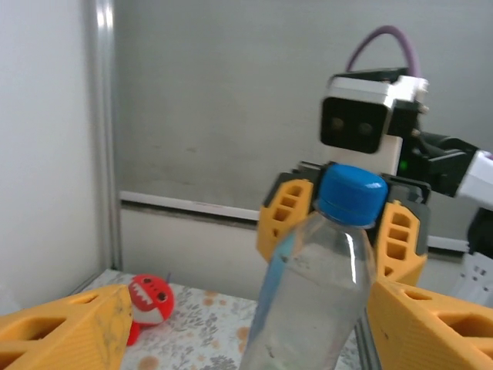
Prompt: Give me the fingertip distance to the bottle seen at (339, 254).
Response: Approx. 70 millimetres

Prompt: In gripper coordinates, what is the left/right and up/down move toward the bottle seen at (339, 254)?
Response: Right by 44 millimetres / down by 22 millimetres

